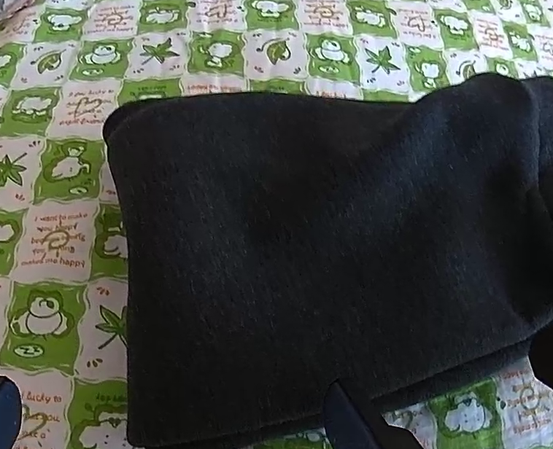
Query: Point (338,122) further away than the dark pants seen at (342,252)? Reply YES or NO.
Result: YES
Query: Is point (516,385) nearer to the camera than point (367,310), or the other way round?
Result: point (367,310)
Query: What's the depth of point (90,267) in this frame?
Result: about 20.3 cm
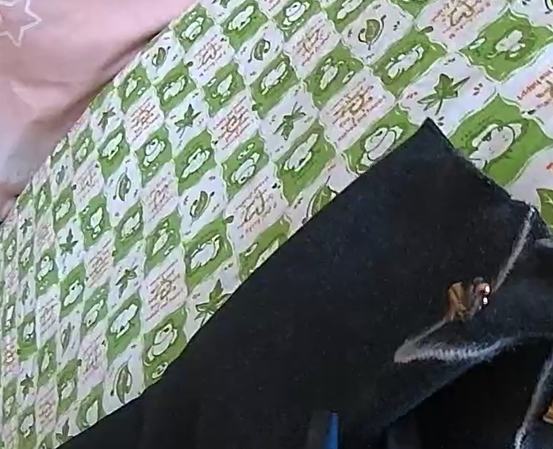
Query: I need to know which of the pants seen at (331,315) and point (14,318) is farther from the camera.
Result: point (14,318)
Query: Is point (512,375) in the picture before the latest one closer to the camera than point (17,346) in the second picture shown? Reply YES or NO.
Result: YES
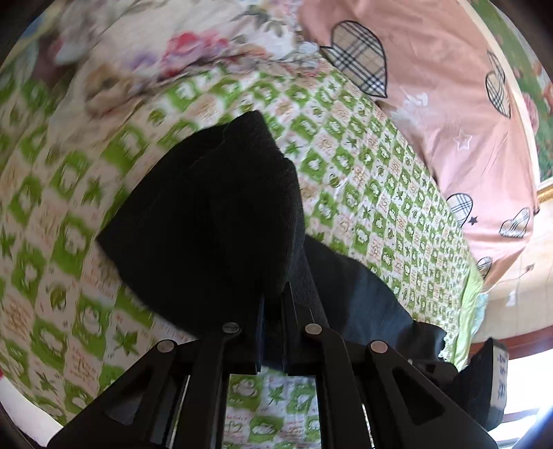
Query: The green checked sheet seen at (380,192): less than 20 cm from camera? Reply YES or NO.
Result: NO
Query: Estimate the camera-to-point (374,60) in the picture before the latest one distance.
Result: about 27.5 cm
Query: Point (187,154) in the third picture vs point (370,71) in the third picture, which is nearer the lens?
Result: point (187,154) in the third picture
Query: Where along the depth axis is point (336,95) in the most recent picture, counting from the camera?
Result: about 33.2 cm
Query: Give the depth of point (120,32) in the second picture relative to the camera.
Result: about 46.9 cm
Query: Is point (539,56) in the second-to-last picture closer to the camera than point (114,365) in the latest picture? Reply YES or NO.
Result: NO
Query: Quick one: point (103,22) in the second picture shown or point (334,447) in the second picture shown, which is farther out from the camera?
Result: point (103,22) in the second picture shown
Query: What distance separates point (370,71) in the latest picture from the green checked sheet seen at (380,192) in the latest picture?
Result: about 27.1 cm
